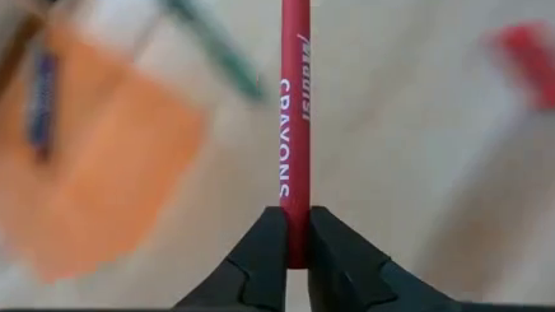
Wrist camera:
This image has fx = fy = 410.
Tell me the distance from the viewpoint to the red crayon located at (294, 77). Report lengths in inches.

4.0 inches.

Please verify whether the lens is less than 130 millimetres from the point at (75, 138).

No.

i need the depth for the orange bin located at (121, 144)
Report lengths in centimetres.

29.0 centimetres.

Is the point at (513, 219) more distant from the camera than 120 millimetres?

Yes.

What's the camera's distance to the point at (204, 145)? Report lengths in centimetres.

27.3 centimetres.

